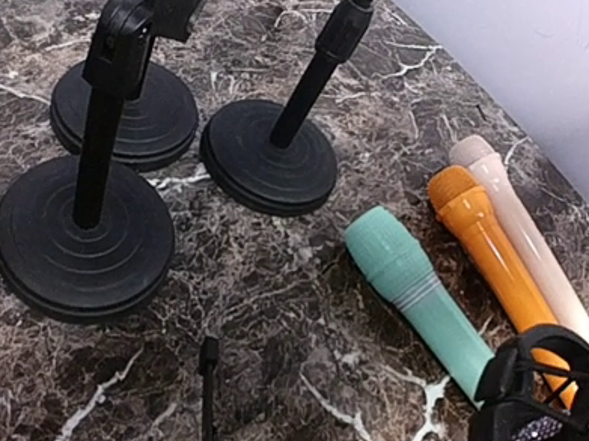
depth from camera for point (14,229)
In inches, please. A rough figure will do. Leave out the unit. 10
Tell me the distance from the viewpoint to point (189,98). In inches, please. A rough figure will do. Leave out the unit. 15
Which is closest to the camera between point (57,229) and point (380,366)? point (57,229)
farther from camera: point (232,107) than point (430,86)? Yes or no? no
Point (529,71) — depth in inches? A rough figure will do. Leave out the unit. 26
